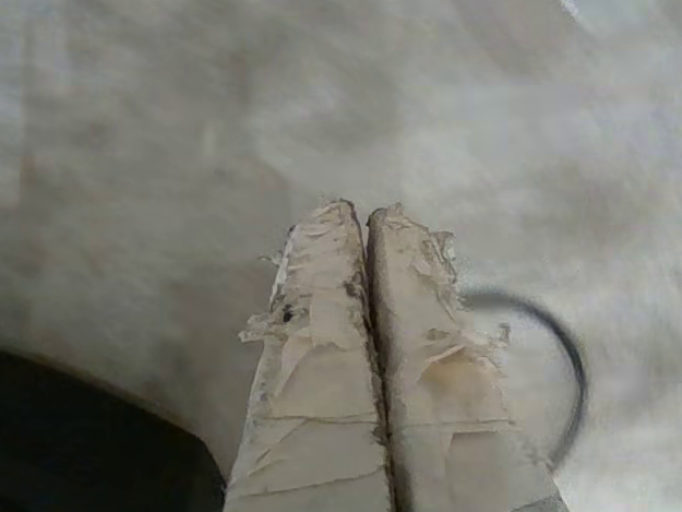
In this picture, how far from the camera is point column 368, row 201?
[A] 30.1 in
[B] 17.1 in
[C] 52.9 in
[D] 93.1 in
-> [B]
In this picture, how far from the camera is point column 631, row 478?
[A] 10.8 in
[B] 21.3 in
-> [B]
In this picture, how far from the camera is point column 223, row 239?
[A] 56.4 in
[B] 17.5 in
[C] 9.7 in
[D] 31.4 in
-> [B]
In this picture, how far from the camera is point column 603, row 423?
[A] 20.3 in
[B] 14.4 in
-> [A]
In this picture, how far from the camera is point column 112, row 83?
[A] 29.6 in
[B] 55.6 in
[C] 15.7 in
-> [C]
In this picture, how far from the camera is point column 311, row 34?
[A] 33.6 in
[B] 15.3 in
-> [B]
